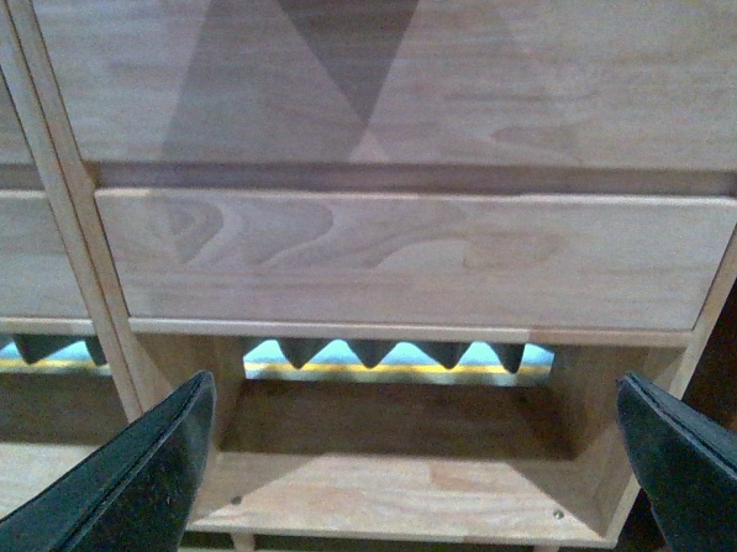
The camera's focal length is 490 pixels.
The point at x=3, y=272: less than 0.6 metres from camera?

Yep

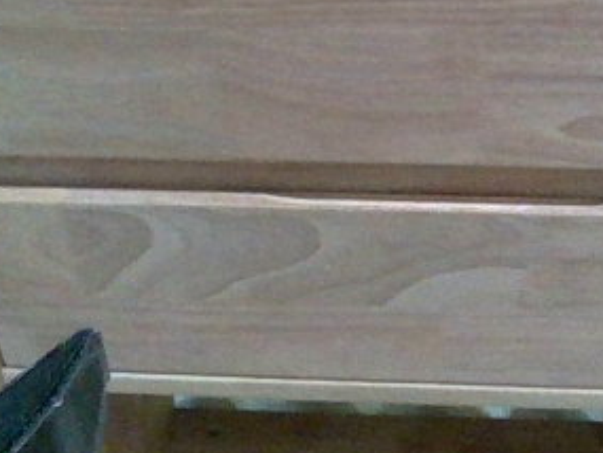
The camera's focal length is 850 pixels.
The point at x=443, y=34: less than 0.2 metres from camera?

Nope

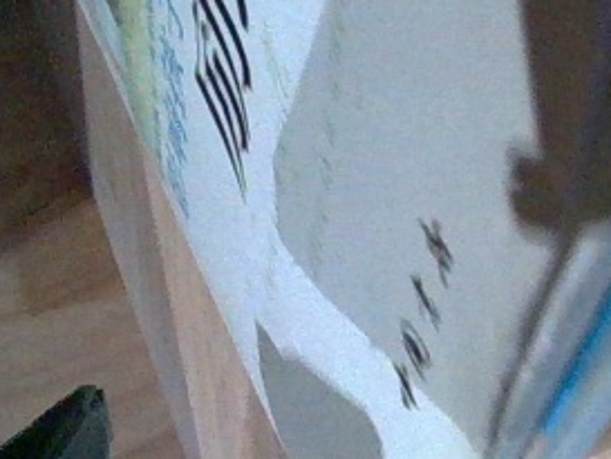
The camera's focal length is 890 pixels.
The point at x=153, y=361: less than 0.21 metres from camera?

Nope

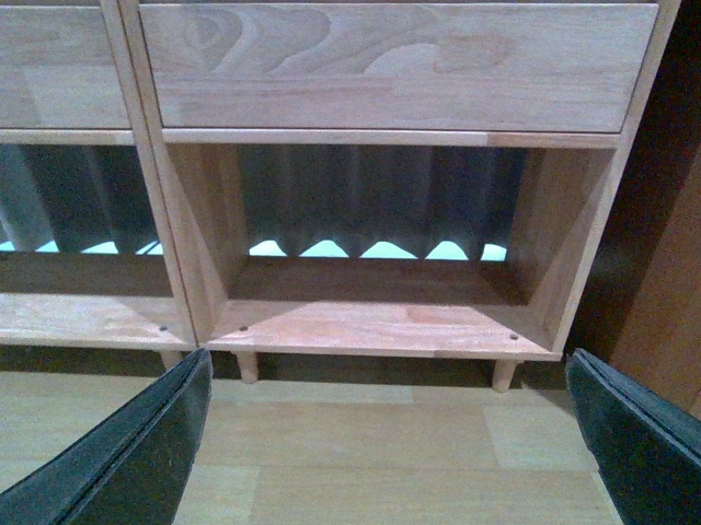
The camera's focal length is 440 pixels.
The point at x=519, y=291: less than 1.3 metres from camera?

Yep

